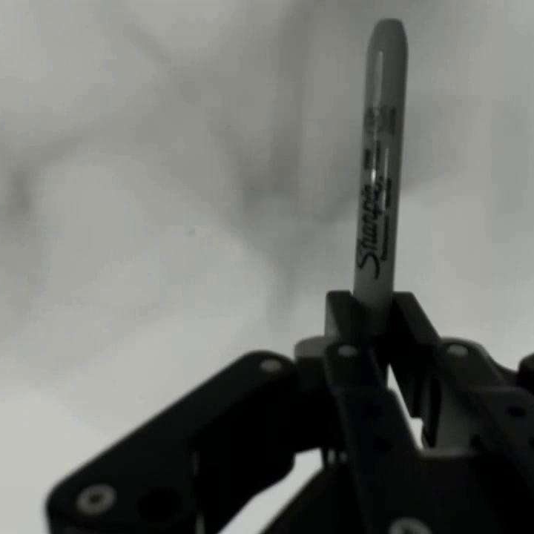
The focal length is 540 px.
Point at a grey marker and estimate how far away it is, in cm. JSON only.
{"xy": [382, 162], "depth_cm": 15.3}
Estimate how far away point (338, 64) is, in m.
0.209
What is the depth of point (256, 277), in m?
0.245
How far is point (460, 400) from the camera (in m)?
0.107
